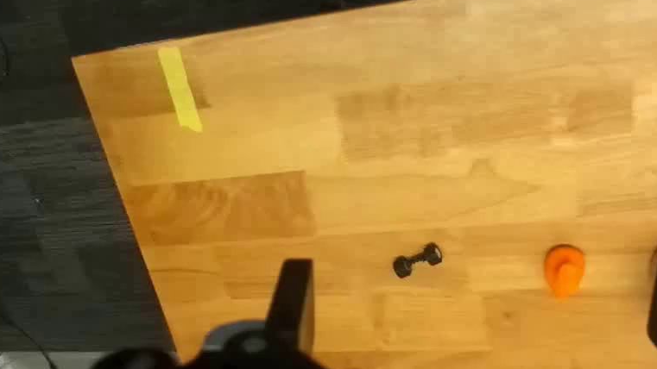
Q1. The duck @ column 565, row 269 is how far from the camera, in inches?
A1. 23.6 in

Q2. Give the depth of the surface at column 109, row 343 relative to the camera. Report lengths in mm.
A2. 2155 mm

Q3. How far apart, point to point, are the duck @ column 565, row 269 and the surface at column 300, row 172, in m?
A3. 0.284 m

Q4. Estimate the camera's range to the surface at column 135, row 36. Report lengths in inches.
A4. 65.0 in

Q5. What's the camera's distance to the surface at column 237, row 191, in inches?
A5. 27.7 in

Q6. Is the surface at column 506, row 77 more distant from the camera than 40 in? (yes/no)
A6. No

